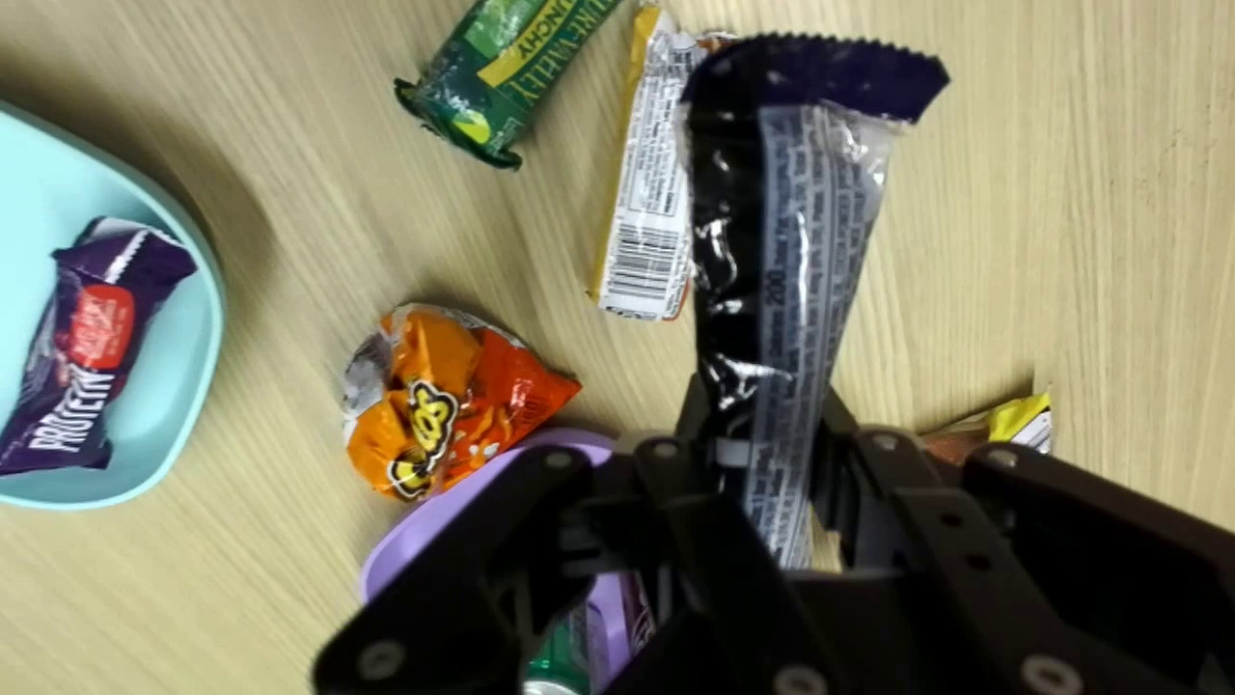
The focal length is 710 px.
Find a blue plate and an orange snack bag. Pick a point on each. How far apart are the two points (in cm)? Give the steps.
Blue plate: pixel (66, 184), depth ≈ 28.5 cm
Orange snack bag: pixel (452, 392), depth ≈ 28.4 cm
Difference across the image ≈ 17.6 cm
Depth difference = 28.5 - 28.4 = 0.1 cm
Distance = sqrt(difference across the image^2 + depth difference^2) = sqrt(17.6^2 + 0.1^2) = 17.6 cm
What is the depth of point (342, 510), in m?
0.386
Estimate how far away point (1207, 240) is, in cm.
33.3
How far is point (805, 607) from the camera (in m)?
0.081
